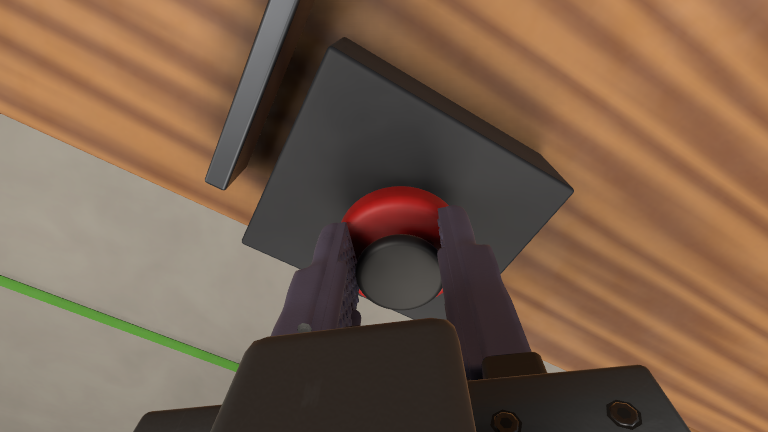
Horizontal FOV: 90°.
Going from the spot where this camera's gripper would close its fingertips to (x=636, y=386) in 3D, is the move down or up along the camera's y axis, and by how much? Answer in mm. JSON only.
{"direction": "down", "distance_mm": 17}

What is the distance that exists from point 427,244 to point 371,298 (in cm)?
3.3

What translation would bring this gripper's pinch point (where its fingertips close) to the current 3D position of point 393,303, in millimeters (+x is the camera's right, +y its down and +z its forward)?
(-2, 24, -1)

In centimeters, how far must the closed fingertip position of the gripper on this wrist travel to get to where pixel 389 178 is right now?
3.7

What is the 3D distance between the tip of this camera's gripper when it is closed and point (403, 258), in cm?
1.3

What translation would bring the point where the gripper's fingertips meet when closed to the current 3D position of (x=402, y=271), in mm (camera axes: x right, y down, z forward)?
(2, 10, -9)

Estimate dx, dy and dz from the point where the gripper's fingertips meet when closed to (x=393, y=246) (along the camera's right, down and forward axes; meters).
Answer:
(-0.002, 0.000, -0.015)

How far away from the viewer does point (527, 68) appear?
20.3 cm

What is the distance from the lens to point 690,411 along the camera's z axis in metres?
0.33

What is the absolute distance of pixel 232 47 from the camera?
202mm

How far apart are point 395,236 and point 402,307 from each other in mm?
33

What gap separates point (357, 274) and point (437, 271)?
0.03m

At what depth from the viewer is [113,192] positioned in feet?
3.77

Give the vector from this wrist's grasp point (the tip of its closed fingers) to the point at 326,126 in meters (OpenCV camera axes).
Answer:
(-0.031, -0.051, 0.012)

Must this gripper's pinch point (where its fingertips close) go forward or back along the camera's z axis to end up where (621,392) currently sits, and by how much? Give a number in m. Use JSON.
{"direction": "back", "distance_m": 0.095}

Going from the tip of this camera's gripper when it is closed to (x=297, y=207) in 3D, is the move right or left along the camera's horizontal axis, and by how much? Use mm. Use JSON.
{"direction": "left", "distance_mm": 48}

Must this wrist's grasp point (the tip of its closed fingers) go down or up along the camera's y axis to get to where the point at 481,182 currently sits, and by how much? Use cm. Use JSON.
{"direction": "up", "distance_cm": 2.7}

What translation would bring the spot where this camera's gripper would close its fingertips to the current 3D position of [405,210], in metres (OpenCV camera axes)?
(0.003, -0.013, -0.007)

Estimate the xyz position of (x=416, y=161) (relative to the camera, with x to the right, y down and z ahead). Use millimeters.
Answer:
(15, -25, 177)

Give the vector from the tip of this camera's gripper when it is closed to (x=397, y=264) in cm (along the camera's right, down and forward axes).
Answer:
(0.0, 0.7, -1.1)
